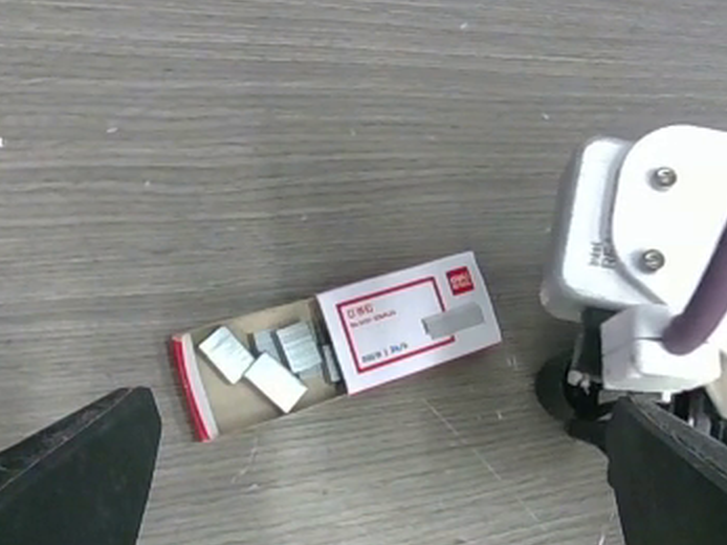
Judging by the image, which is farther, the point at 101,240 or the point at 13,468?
the point at 101,240

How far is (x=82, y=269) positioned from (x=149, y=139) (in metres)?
0.053

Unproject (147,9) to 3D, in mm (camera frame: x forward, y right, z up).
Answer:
(308, -79, 96)

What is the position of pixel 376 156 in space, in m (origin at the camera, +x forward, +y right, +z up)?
(0.333, 0.005, 0.046)

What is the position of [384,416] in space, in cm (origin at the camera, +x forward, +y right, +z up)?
(31.2, 0.8, -5.5)

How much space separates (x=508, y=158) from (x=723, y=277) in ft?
0.659

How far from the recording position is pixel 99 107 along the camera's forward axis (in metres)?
0.294

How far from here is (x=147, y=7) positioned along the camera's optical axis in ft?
1.011

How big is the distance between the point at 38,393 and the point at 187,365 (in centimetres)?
4.8

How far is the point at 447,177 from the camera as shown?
0.344 m

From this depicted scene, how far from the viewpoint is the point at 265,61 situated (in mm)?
322

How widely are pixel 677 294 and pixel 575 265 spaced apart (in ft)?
0.077

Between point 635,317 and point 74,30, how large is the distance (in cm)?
22.2

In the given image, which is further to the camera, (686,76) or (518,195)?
(686,76)

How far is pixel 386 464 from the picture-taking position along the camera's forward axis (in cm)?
30.8

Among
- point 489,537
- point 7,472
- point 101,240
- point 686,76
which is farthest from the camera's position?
point 686,76

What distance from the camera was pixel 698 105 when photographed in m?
0.412

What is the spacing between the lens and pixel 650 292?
179 millimetres

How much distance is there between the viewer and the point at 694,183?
0.597 ft

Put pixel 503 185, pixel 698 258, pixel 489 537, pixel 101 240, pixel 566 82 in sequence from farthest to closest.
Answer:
pixel 566 82 → pixel 503 185 → pixel 489 537 → pixel 101 240 → pixel 698 258

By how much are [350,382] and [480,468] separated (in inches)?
2.73

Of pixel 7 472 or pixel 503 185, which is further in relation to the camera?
pixel 503 185

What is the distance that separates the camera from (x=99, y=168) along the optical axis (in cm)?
28.9
